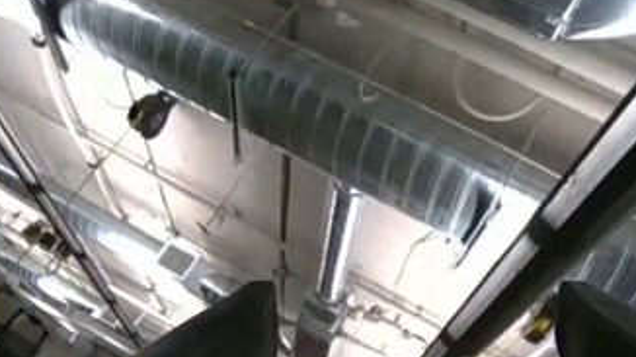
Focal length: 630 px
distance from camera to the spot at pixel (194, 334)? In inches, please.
About 3.3 inches from the camera.
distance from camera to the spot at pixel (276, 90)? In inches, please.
About 105.1 inches from the camera.
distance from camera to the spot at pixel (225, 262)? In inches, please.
About 208.3 inches from the camera.
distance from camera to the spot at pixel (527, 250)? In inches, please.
About 79.5 inches from the camera.
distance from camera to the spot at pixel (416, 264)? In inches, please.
About 145.5 inches from the camera.
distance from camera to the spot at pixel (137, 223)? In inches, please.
About 211.2 inches from the camera.
